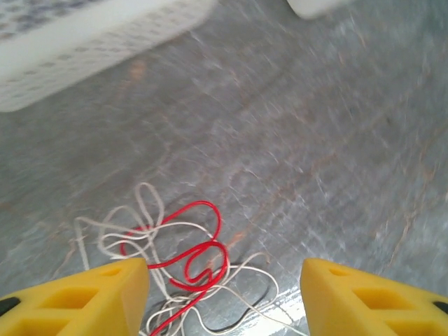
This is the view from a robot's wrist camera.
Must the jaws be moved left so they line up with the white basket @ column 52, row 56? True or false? true
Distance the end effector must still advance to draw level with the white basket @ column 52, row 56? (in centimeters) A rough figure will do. about 7 cm
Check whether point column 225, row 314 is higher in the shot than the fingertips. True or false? false
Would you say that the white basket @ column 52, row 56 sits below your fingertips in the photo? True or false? false
